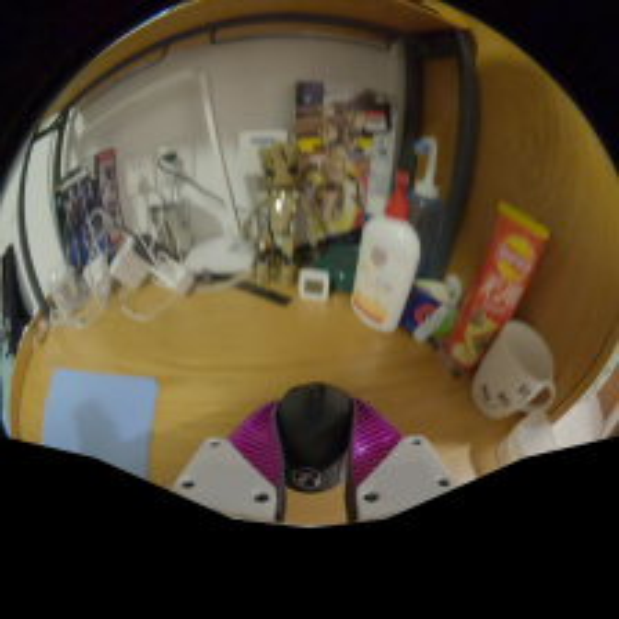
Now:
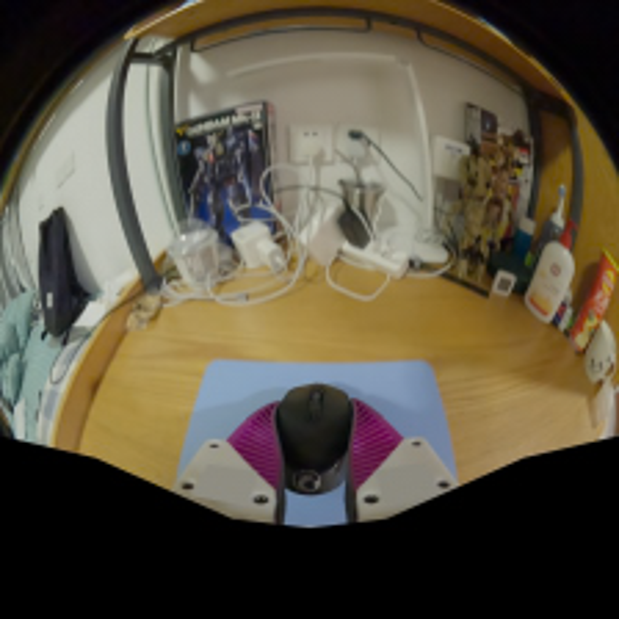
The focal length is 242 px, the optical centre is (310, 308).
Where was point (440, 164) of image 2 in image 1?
[247, 162]
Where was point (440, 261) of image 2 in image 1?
[241, 269]
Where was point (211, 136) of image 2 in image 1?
[70, 191]
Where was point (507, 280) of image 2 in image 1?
[315, 281]
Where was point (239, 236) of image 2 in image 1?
[87, 269]
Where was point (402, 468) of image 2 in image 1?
on the gripper
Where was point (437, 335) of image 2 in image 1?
[182, 354]
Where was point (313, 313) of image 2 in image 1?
[107, 333]
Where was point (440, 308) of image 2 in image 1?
[205, 323]
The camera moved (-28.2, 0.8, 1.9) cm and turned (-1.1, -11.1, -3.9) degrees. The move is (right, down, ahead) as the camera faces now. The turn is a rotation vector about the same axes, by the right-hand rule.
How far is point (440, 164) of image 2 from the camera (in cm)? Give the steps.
Match in image 1: (247, 162)
Lens distortion: too large to triangulate
Depth ≈ 36.2 cm
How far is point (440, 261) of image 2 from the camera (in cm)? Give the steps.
Match in image 1: (241, 269)
Lens distortion: too large to triangulate
Depth ≈ 40.6 cm
